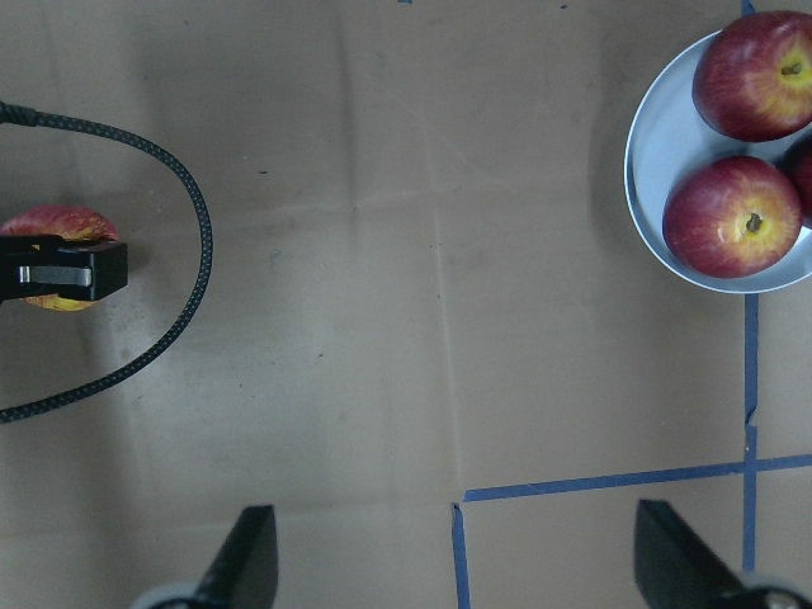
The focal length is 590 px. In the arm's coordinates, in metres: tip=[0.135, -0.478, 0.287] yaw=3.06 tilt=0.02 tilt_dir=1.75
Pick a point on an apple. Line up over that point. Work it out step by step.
Apple: pixel (731, 218)
Spot straight below the gripper: (425, 336)
Gap right in the picture: about 0.190 m
Gap up in the picture: about 0.082 m
Picture right, in the arm's axes = (cos(yaw), sin(yaw)) = (cos(3.06), sin(3.06)) = (-0.997, 0.082)
Picture up, in the arm's axes = (-sin(yaw), cos(yaw)) = (-0.082, -0.997)
Move = gap right * picture right + gap up * picture up = 0.190 * (-0.997, 0.082) + 0.082 * (-0.082, -0.997) = (-0.196, -0.066) m
Target = tip + move = (0.135, -0.478) + (-0.196, -0.066) = (-0.061, -0.544) m
Distance to move = sqrt((-0.196)^2 + (-0.066)^2) = 0.207 m
Lined up to begin with (within 0.02 m)? 0.207 >= 0.02, so no
